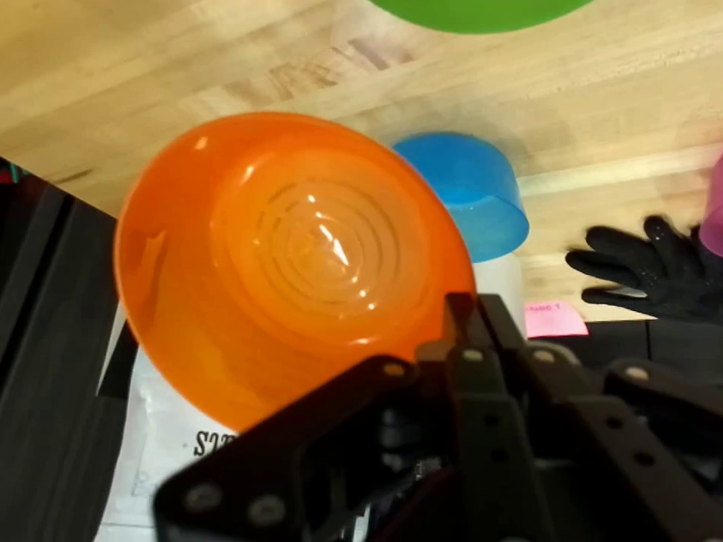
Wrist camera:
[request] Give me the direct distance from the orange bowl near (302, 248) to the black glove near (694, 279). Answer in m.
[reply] The distance is about 0.372m.
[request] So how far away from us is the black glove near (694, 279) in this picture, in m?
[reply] Somewhere near 0.437m.
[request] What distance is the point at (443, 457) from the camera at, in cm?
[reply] 12.1cm.
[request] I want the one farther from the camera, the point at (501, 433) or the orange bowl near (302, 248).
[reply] Probably the orange bowl near (302, 248).
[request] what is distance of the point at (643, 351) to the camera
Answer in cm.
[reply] It's 235.7cm away.
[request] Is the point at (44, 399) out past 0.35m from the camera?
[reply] yes
